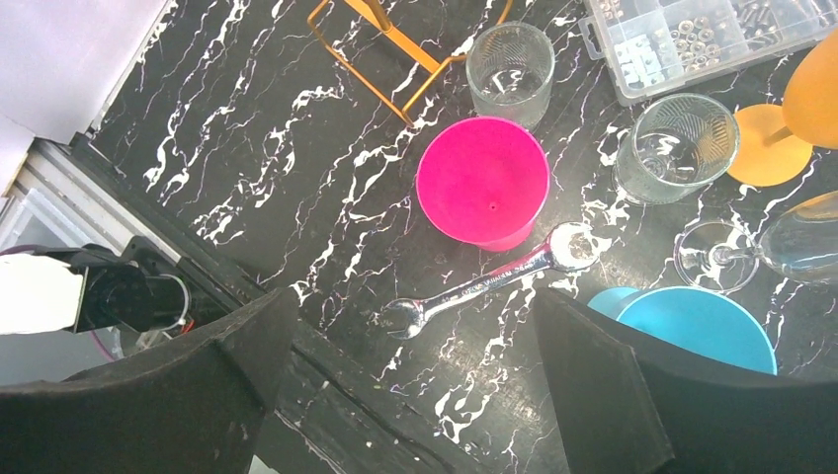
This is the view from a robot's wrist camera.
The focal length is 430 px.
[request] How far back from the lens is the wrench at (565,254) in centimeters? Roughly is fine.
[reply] 41
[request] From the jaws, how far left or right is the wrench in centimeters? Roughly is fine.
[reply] right 14
